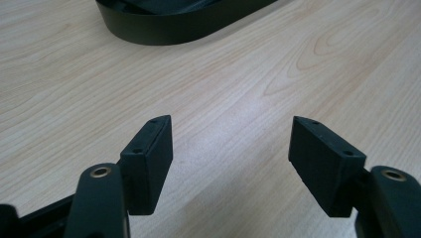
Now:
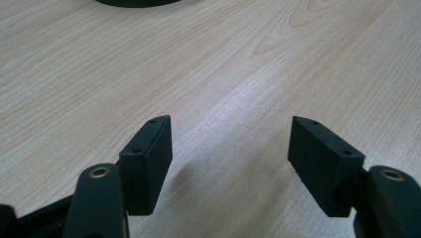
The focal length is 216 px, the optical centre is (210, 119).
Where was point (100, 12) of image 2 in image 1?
[122, 48]
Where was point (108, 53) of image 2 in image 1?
[128, 88]
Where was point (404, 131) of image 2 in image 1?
hidden
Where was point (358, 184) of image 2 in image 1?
on the gripper
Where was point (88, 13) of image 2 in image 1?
[111, 49]
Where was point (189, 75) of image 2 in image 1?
[202, 114]
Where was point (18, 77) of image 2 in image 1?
[45, 108]
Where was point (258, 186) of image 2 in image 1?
[266, 229]
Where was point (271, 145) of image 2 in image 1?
[278, 187]
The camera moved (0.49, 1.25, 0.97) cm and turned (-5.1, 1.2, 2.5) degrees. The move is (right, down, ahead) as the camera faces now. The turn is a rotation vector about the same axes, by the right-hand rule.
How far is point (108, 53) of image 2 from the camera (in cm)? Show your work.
Match in image 1: (128, 88)
Lens distortion: small
Without the rotation = (128, 88) rotated by (5.1, -1.2, -2.5) degrees = (120, 72)
Shift in y = 72 − 53 = 19 px
Pixels from centre = 72 − 119 = -47 px
Depth = (focal length × move down − pixels from centre × move ahead) ÷ shift = (216 × 1.25 − (-47) × 0.97) ÷ 19 = (270 − (-45.59)) ÷ 19 = 315.59 ÷ 19 = 16.6 cm
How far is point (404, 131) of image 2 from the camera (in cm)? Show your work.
Match in image 1: hidden, so can't triangulate
Depth by eye ≈ 12.5 cm
